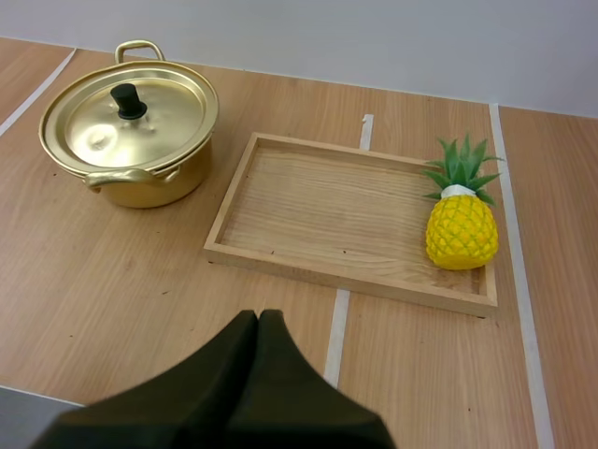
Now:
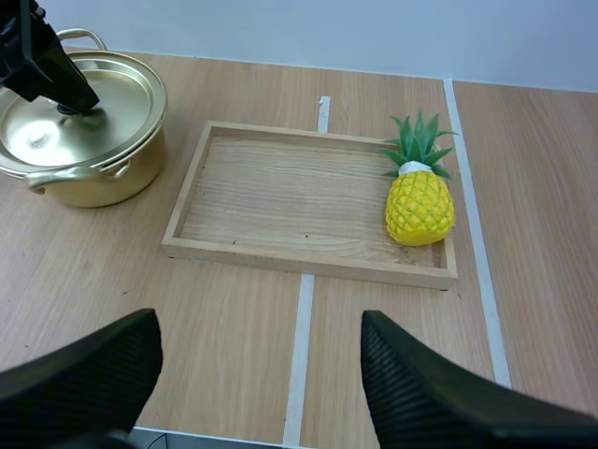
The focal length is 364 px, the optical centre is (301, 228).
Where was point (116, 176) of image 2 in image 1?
[166, 180]
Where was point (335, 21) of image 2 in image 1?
[384, 43]
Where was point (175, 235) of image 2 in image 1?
[216, 241]
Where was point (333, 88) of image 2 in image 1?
[376, 107]
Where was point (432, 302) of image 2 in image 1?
[468, 329]
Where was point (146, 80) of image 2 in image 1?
[200, 91]
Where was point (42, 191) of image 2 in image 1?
[98, 190]
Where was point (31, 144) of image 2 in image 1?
[92, 146]
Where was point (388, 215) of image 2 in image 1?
[428, 237]
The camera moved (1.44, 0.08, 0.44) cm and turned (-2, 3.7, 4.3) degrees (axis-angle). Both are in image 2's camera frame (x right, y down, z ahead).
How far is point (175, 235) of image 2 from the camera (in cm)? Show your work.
Match in image 1: (216, 241)
Lens distortion: small
Corrected for the turn = (216, 241) rotated by (2, -3.7, -4.3) degrees = (192, 236)
Shift in x = 192 - 175 = 17 px
Pixels from centre = 192 - 301 = -109 px
Depth = (focal length · move right - pixels from centre · move ahead) / shift = (364 · 1.44 - (-109) · 0.44) / 17 = (524.16 - (-47.96)) / 17 = 572.12 / 17 = 33.7 cm
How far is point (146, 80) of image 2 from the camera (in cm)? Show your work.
Match in image 1: (200, 91)
Lens distortion: small
Corrected for the turn = (200, 91) rotated by (2, -3.7, -4.3) degrees = (162, 82)
Shift in x = 162 - 146 = 16 px
Pixels from centre = 162 - 301 = -139 px
Depth = (focal length · move right - pixels from centre · move ahead) / shift = (364 · 1.44 - (-139) · 0.44) / 16 = (524.16 - (-61.16)) / 16 = 585.32 / 16 = 36.6 cm
